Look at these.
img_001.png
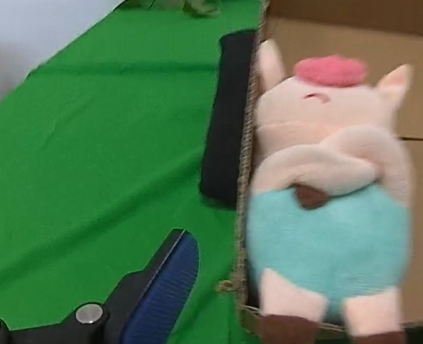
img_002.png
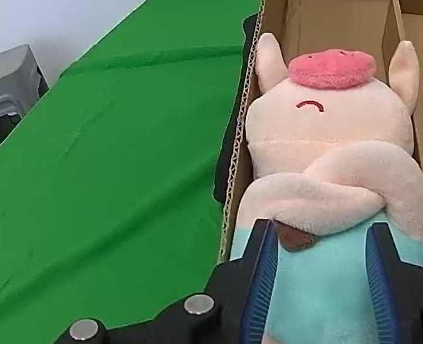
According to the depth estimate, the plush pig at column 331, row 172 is 0.157 metres from the camera.
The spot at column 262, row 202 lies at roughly 0.166 metres from the camera.
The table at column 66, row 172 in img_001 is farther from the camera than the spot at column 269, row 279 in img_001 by 0.207 metres.
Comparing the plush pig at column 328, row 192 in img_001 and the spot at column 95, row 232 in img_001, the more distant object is the spot at column 95, row 232 in img_001.
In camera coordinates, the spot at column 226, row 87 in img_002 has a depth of 0.458 metres.
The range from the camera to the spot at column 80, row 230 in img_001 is 0.321 metres.
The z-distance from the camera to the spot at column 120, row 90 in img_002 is 0.508 metres.
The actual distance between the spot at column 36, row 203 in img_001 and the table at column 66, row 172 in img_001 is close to 0.050 metres.
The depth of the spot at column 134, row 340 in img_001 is 0.082 metres.
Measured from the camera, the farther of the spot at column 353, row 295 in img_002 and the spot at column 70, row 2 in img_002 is the spot at column 70, row 2 in img_002.
